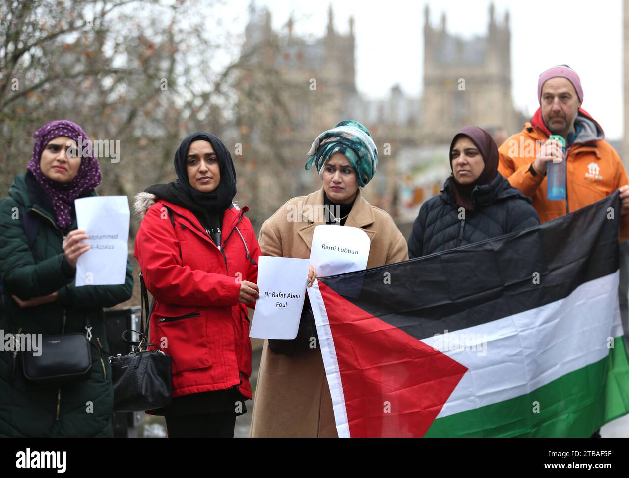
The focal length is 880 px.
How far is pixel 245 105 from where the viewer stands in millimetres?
15830

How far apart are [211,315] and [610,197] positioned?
2532 millimetres

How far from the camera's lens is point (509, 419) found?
4745 mm

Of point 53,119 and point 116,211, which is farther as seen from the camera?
point 53,119

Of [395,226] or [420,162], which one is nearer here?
[395,226]

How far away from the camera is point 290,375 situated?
469cm

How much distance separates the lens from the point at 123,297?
4.21 metres

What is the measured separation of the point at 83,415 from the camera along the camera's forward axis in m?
4.11

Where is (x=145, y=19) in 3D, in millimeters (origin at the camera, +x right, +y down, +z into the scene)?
(-2354, -3054, 12265)

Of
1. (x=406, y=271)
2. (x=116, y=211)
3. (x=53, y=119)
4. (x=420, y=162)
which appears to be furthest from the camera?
(x=420, y=162)

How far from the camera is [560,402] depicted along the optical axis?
4.90 m

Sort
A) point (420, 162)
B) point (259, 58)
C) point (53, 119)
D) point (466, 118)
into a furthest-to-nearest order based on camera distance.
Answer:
point (420, 162) > point (466, 118) > point (259, 58) > point (53, 119)

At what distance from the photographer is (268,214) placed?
16076 mm

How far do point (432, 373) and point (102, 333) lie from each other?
67.7 inches

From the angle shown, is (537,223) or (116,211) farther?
(537,223)

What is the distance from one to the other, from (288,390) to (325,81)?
54.6 ft

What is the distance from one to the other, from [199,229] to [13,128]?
5.04 meters

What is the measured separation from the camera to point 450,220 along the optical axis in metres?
5.11

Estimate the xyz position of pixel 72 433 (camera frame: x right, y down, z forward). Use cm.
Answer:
(-112, 89, 407)

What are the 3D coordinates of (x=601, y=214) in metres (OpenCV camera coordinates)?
(1.70, -0.15, 5.22)

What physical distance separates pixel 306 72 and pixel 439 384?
1554 cm

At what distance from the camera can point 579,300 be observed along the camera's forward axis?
5.10 m

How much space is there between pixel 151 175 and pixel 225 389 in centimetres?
935
